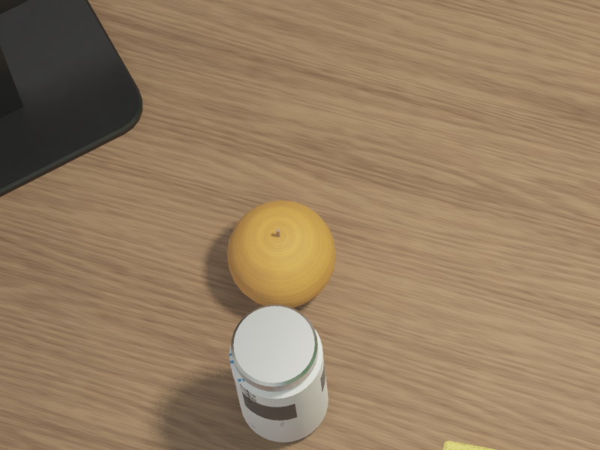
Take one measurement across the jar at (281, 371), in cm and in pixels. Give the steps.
Actual size ≈ 6.0 cm
Edge pixels: (235, 383), (323, 362)
Size in pixels = √((323 − 235)² + (383 − 362)²) = 90 px
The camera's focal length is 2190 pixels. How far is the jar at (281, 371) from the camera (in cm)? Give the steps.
Distance from the camera = focal length × actual size / size in pixels = 2190 × 6.0 / 90 = 146.0 cm
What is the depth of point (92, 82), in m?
1.654
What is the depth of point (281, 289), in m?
1.536
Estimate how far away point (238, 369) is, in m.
1.444
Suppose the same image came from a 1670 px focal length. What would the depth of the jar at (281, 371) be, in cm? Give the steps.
Distance from the camera = focal length × actual size / size in pixels = 1670 × 6.0 / 90 = 111.3 cm
